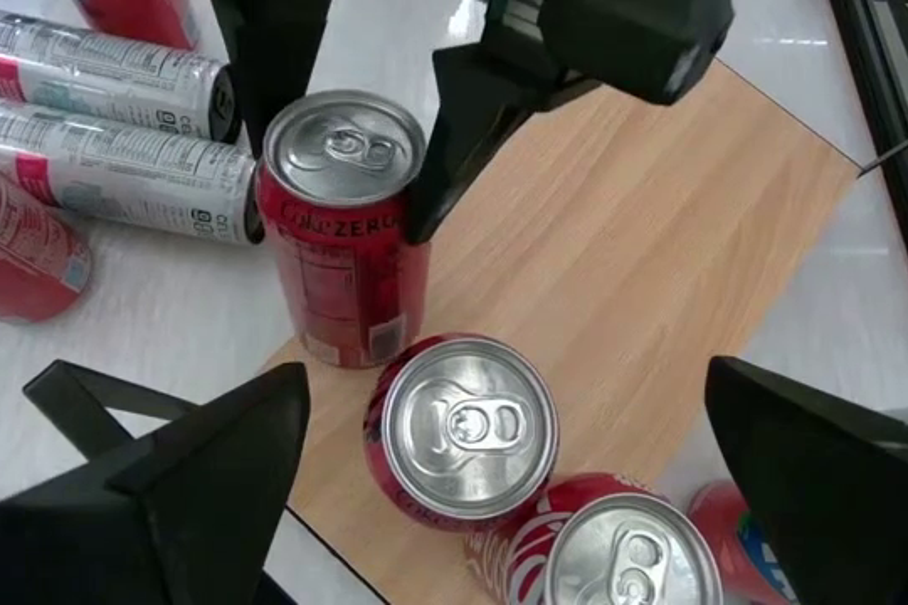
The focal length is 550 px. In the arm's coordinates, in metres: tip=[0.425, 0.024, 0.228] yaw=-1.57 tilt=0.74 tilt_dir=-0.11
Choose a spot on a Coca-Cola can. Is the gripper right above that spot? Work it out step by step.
Coca-Cola can: pixel (461, 412)
Going straight down, the gripper lands at: (469, 437)
Offset right in the picture ~ -0.003 m
Offset up in the picture ~ 0.008 m
Picture right, in the arm's axes = (cos(yaw), sin(yaw)) = (cos(-1.57), sin(-1.57)) = (0.001, -1.000)
Picture up, in the arm's axes = (-sin(yaw), cos(yaw)) = (1.000, 0.001)
Move = offset right * picture right + offset up * picture up = -0.003 * (0.001, -1.000) + 0.008 * (1.000, 0.001) = (0.008, 0.003) m
Target = tip + move = (0.425, 0.024) + (0.008, 0.003) = (0.433, 0.027) m
Distance to move = sqrt(0.008**2 + 0.003**2) = 0.009 m
Lined up (within 0.02 m)? 0.009 < 0.02, so yes
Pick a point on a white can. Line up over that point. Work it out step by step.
White can: pixel (143, 177)
Going straight down, the gripper lands at: (469, 437)
Offset right in the picture ~ -0.166 m
Offset up in the picture ~ 0.149 m
Picture right, in the arm's axes = (cos(yaw), sin(yaw)) = (cos(-1.57), sin(-1.57)) = (0.001, -1.000)
Picture up, in the arm's axes = (-sin(yaw), cos(yaw)) = (1.000, 0.001)
Move = offset right * picture right + offset up * picture up = -0.166 * (0.001, -1.000) + 0.149 * (1.000, 0.001) = (0.149, 0.166) m
Target = tip + move = (0.425, 0.024) + (0.149, 0.166) = (0.574, 0.190) m
Distance to move = sqrt(0.149**2 + 0.166**2) = 0.223 m
Lined up before the move (within 0.02 m)? 0.223 >= 0.02, so no
